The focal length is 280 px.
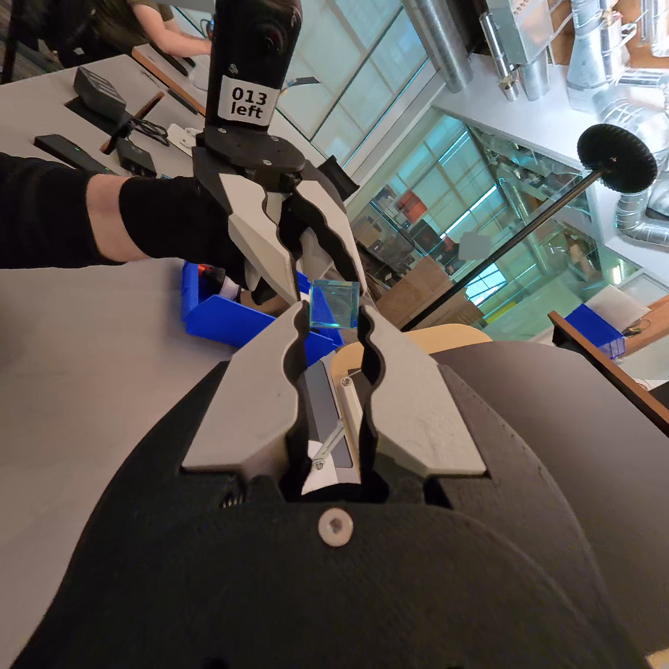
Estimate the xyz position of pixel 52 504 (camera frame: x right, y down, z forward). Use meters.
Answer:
(-0.237, 0.143, 0.236)

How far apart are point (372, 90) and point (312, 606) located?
227.80 inches

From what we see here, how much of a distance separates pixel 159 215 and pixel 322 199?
137 millimetres

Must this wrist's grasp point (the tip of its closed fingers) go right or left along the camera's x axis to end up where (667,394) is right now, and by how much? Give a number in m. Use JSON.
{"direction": "right", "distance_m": 1.368}

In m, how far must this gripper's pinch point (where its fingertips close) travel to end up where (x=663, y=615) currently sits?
0.336

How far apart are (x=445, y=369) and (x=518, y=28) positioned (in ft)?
13.114

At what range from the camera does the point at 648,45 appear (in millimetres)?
2245

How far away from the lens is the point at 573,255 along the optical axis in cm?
419.0

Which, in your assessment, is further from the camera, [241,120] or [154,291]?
[154,291]

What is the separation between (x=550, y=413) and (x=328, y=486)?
0.996ft

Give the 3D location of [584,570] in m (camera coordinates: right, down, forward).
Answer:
(0.043, 0.040, 0.048)

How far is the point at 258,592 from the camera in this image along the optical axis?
0.042 metres

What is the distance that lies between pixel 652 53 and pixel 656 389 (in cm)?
292.1

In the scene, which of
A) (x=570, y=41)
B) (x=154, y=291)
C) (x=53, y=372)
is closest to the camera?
(x=53, y=372)

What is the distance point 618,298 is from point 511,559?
5.482ft

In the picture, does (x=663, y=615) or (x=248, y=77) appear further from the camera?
(x=663, y=615)

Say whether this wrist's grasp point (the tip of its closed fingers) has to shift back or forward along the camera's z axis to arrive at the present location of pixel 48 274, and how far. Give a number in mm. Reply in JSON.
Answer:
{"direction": "forward", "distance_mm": 206}

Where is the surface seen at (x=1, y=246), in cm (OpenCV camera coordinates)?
(-26.6, -7.1, 22.4)

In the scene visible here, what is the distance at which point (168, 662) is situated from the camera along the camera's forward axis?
3.6cm

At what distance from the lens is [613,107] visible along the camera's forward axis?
229.7 centimetres

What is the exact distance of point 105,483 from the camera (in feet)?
0.879

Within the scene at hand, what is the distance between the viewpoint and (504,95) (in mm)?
3411

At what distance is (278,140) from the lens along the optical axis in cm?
22.2

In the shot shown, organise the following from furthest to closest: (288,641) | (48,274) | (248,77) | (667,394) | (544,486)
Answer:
1. (667,394)
2. (48,274)
3. (248,77)
4. (544,486)
5. (288,641)

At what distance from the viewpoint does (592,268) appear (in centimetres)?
401.7

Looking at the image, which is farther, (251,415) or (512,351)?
(512,351)

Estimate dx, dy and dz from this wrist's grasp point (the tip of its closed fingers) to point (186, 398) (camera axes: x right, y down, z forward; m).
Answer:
(-0.042, 0.033, -0.073)
